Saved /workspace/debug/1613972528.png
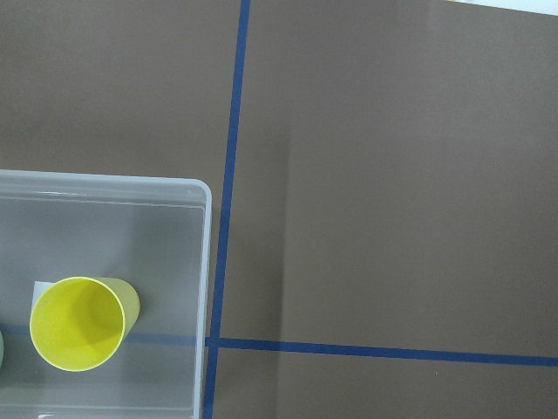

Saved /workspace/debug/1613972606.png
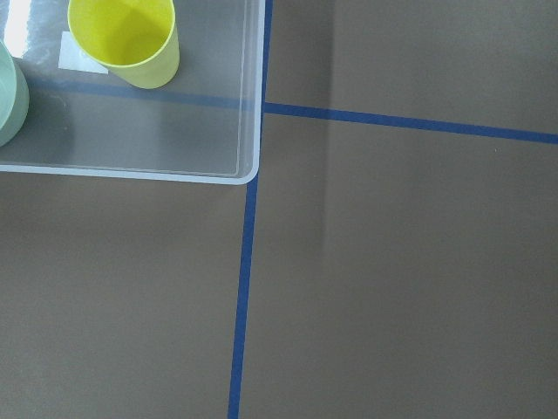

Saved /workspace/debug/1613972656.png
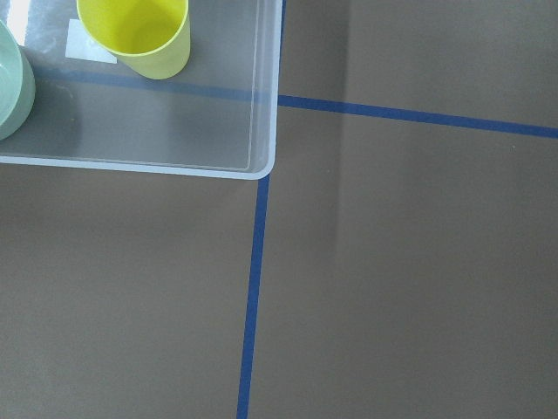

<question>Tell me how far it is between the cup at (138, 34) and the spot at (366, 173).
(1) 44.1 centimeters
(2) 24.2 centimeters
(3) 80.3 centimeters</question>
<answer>2</answer>
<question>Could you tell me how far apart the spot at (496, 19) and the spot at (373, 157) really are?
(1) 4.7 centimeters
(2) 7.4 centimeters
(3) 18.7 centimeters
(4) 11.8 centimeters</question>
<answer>3</answer>
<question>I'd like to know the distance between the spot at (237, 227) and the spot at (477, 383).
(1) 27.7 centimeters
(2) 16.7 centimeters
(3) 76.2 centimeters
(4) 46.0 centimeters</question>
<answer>1</answer>
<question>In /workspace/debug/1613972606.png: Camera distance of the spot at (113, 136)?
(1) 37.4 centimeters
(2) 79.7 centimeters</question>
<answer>1</answer>
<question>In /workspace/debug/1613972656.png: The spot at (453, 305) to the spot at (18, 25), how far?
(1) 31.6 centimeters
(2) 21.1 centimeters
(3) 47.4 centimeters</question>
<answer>3</answer>
